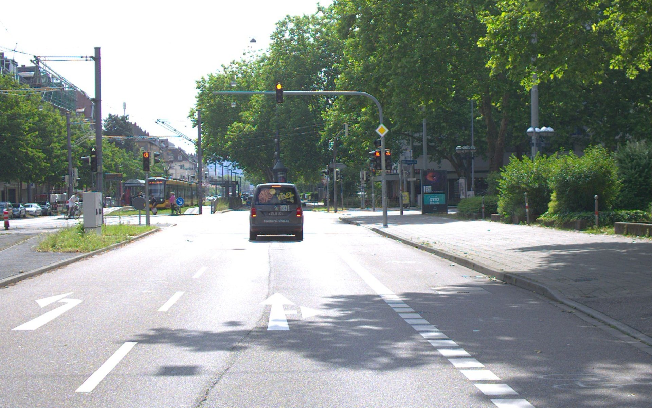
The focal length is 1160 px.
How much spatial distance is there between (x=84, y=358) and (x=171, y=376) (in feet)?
4.19

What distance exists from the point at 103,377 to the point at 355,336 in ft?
11.6

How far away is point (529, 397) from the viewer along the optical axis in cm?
856

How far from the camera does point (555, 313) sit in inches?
590

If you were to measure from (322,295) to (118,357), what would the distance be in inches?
277

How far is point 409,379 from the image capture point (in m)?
9.26

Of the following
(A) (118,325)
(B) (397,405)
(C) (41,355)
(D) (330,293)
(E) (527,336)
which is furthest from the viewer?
(D) (330,293)

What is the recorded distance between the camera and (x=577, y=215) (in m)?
35.7

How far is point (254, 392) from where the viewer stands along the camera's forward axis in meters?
8.71

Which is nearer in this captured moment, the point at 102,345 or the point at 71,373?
the point at 71,373

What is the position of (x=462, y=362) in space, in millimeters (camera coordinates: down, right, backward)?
(1429, 1226, -10284)

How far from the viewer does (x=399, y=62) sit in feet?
210

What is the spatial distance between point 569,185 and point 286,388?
28660mm

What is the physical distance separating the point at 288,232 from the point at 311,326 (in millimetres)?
24018

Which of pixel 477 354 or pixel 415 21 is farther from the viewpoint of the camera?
pixel 415 21

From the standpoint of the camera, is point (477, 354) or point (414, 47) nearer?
point (477, 354)

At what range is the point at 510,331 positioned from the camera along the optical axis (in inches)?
507

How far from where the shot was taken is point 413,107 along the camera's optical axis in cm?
6169

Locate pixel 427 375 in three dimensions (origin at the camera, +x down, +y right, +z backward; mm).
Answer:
(1451, 862, -9701)

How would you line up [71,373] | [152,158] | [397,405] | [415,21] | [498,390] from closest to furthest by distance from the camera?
[397,405] → [498,390] → [71,373] → [152,158] → [415,21]

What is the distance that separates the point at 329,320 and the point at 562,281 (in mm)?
5916

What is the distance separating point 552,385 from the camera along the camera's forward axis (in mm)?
9042

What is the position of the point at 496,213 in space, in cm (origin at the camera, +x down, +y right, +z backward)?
(57, 750, -5050)
